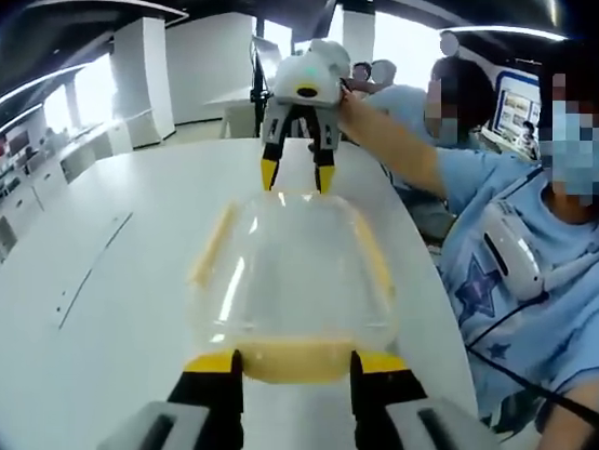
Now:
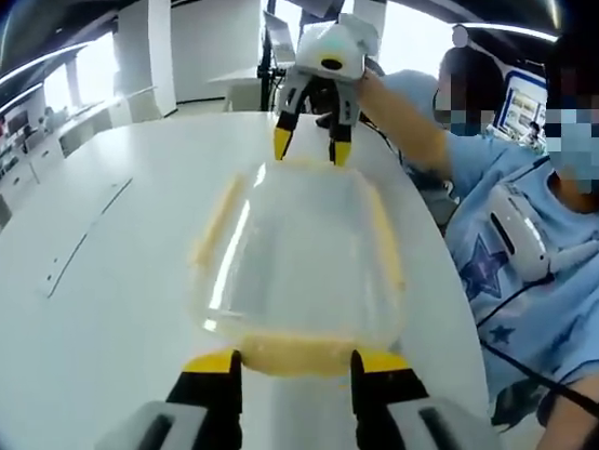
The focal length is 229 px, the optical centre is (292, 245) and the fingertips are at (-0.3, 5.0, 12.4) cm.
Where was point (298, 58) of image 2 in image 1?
[276, 89]
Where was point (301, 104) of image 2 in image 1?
[288, 130]
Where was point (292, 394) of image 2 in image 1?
[294, 403]
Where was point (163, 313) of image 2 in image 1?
[165, 337]
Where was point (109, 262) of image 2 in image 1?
[115, 294]
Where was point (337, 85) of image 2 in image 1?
[317, 111]
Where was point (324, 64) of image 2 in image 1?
[300, 93]
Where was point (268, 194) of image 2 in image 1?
[260, 221]
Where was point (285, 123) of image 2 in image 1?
[271, 154]
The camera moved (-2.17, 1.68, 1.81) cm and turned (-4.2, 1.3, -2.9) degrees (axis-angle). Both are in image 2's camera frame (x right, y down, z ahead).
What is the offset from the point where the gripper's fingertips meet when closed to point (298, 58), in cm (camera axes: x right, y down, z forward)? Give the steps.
Match in image 1: (276, 89)
Lens distortion: too large to triangulate
Depth by eye: about 18.7 cm
Right of the camera: about 0.7 cm
Down from the camera: about -20.2 cm
From the fingertips = (right, down, depth) - fingertips = (0.7, -20.2, 18.7) - (-0.3, 5.0, 12.4) = (1.0, -25.2, 6.3) cm
Between the fingers? no
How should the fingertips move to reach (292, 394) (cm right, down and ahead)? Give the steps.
Match in image 1: (294, 403)
Lens distortion: too large to triangulate
Depth by eye: about 15.6 cm
Right of the camera: about 0.0 cm
Down from the camera: about 12.0 cm
From the fingertips = (right, down, depth) - fingertips = (0.0, 12.0, 15.6) - (-0.3, 5.0, 12.4) = (0.3, 7.0, 3.2) cm
Between the fingers? no
